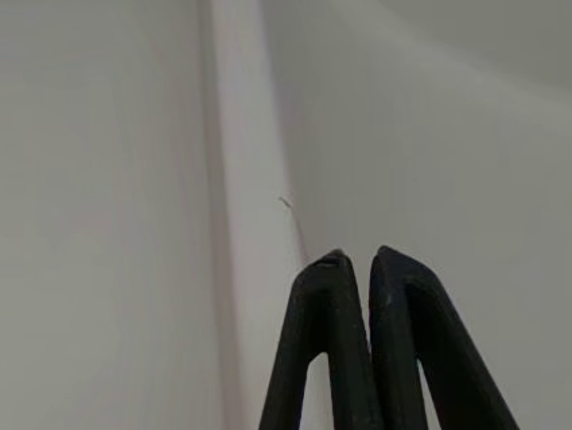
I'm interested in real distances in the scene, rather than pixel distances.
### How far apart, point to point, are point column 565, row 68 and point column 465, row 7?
Roughly 0.057 m.

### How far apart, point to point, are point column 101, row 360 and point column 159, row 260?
Roughly 0.041 m.

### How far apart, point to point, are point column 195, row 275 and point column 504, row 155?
Roughly 0.179 m.

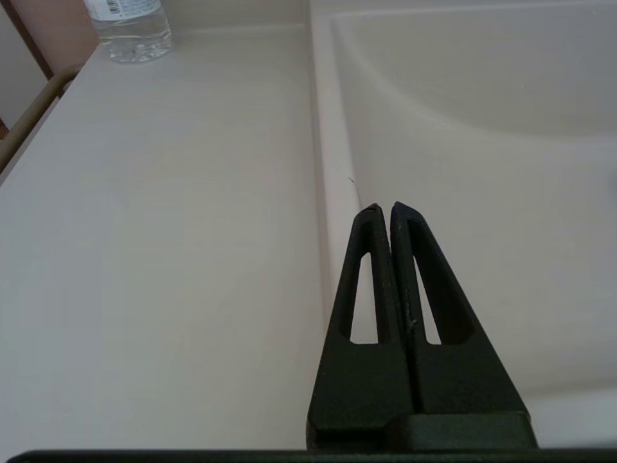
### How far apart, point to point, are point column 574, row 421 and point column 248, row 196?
Roughly 0.221 m.

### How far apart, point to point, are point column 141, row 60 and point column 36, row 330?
Roughly 0.295 m.

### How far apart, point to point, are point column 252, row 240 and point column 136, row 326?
Roughly 0.079 m.

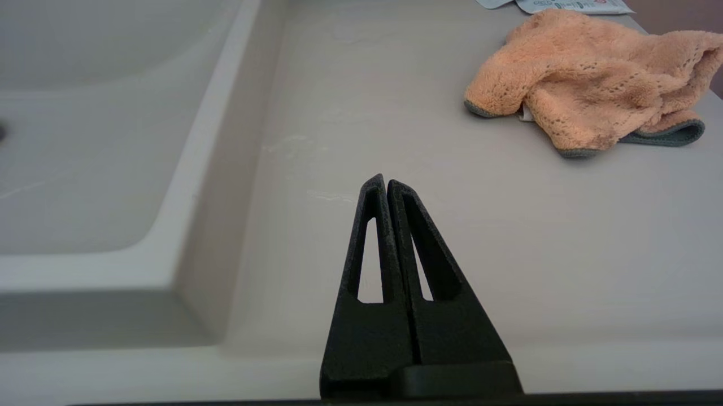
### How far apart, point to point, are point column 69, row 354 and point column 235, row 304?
Roughly 0.077 m.

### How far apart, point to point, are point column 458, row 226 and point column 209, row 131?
Roughly 0.149 m.

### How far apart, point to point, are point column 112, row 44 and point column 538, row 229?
Roughly 0.394 m.

